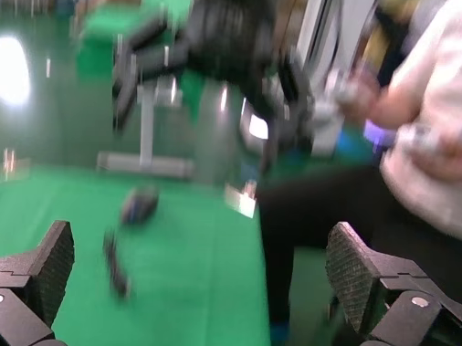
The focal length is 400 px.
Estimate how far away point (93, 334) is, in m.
0.548
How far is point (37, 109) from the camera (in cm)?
237.9
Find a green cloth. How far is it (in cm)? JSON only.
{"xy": [165, 341], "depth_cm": 55.0}
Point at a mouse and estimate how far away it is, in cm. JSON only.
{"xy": [139, 208], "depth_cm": 72.5}
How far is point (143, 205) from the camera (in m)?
0.729
